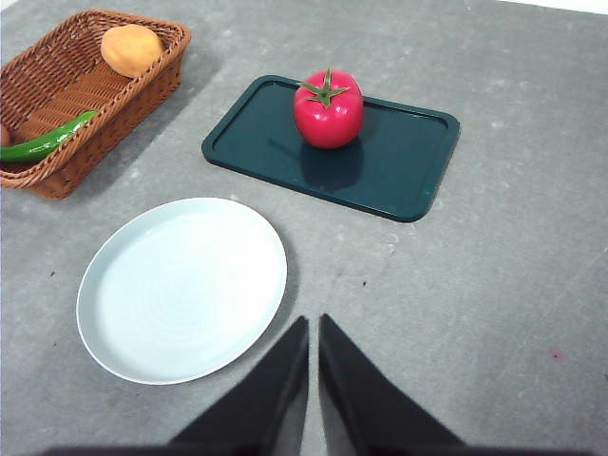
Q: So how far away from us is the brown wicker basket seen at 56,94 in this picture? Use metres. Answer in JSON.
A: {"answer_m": 0.576}
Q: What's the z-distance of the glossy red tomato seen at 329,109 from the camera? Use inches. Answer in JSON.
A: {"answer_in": 17.3}
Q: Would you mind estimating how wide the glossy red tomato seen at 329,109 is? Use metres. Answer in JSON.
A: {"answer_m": 0.074}
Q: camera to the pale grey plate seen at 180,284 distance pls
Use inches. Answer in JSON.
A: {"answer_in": 15.5}
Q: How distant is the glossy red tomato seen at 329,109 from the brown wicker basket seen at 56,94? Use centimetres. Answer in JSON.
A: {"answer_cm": 38.9}
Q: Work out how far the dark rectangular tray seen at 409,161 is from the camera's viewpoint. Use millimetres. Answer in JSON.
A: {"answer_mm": 464}
